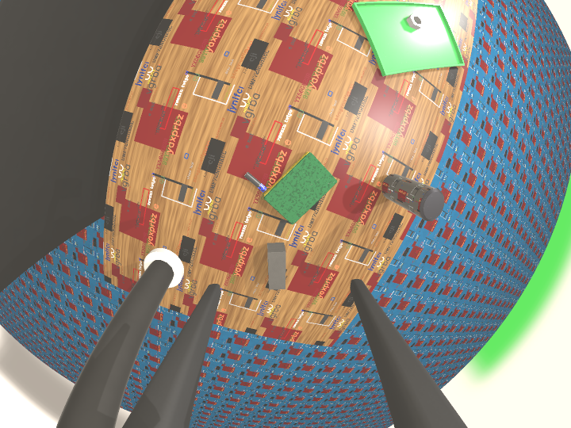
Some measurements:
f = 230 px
Which is the more faraway one, the battery near 255,181 or the point at 219,393? The point at 219,393.
what depth is the block near 276,265 at
[inches] 16.2 in.
Length of the straight line joining the can near 414,196 and the tray near 405,40 (inches)? 12.8 in.
